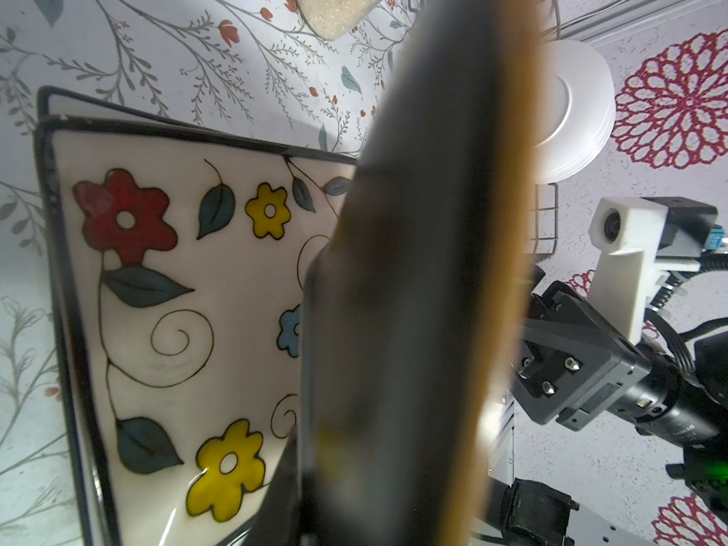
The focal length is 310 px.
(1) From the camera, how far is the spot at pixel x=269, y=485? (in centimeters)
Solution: 7.4 cm, roughly.
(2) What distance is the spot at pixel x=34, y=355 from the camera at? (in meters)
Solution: It's about 0.132 m away.
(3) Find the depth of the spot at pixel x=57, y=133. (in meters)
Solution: It's 0.107 m away.
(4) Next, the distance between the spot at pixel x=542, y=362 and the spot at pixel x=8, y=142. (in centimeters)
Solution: I get 31.8 cm.
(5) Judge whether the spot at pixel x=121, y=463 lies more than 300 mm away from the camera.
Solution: No
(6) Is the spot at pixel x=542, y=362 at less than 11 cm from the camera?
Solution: No
